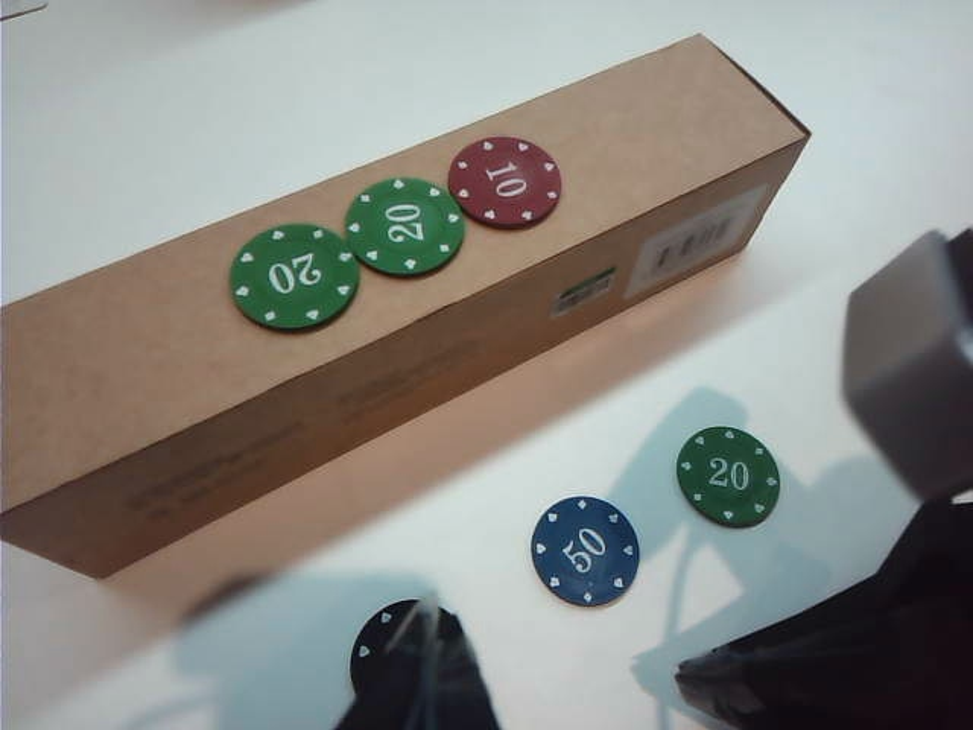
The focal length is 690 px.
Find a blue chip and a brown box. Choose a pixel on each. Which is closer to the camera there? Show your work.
Blue chip: at (583, 543), depth ~ 25.0 cm
Brown box: at (157, 411), depth ~ 19.5 cm
Depths: 19.5 < 25.0
Closer: brown box
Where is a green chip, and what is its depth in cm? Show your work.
Position in the image: (295, 272)
Edges: (230, 276), (358, 276)
Apparent size = 358 - 230 = 128 px
Physical size ~ 3.9 cm
Depth = focal length * physical size / apparent size = 690 * 3.9 / 128 = 21.0 cm
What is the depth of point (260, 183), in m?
0.316
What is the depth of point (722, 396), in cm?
28.1
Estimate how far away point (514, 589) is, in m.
0.243
